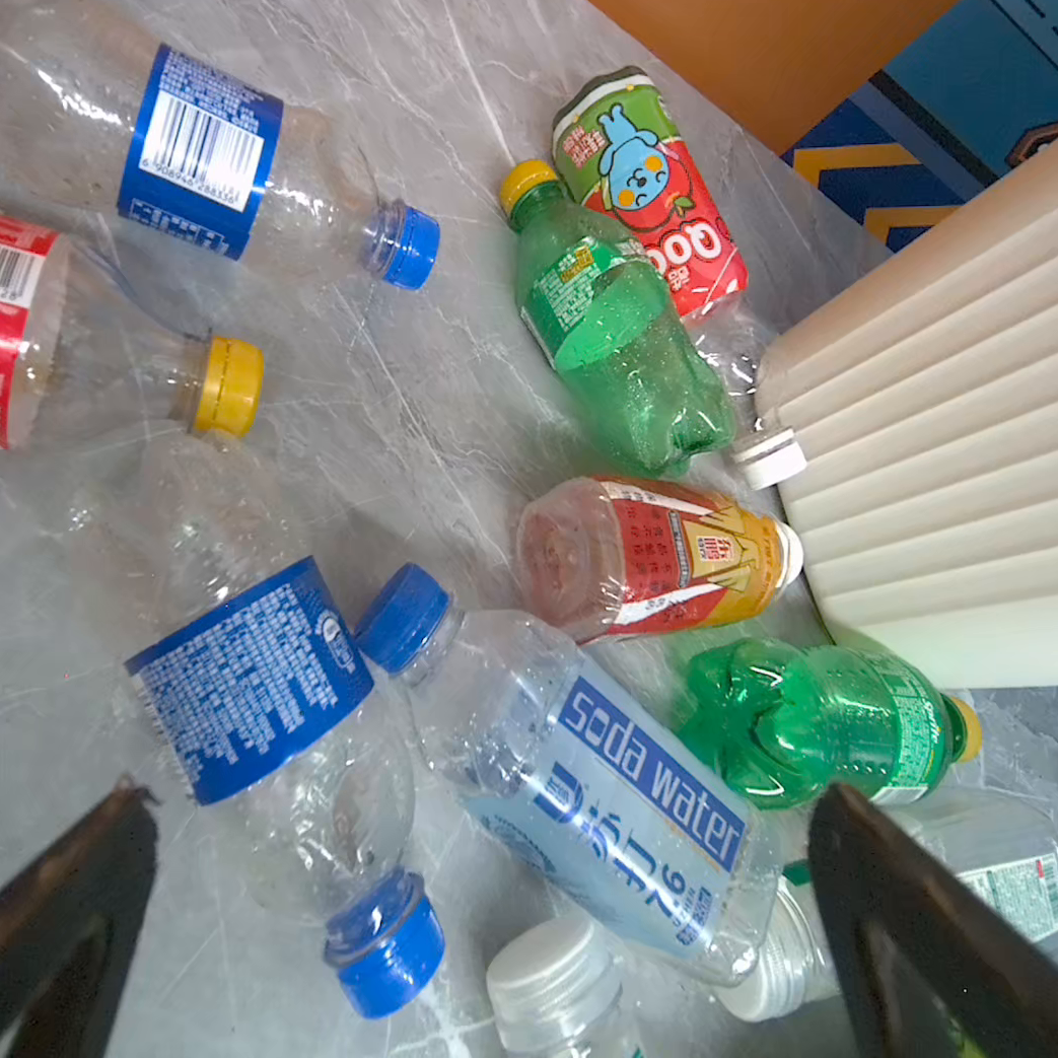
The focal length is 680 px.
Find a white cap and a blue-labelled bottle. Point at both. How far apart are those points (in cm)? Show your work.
White cap: pixel (553, 979), depth ≈ 20.6 cm
Blue-labelled bottle: pixel (573, 776), depth ≈ 21.1 cm
Gap in the image plane ≈ 5.5 cm
Depth gap = 21.1 - 20.6 = 0.5 cm
Distance = sqrt(gap in the image plane^2 + depth gap^2) = sqrt(5.5^2 + 0.5^2) = 5.5 cm
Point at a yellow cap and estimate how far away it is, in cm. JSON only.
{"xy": [235, 362], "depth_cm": 21.5}
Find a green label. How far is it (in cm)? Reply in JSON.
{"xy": [566, 286], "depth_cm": 30.2}
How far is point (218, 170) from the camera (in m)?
0.227
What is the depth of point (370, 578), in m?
0.259
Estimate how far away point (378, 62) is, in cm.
35.2
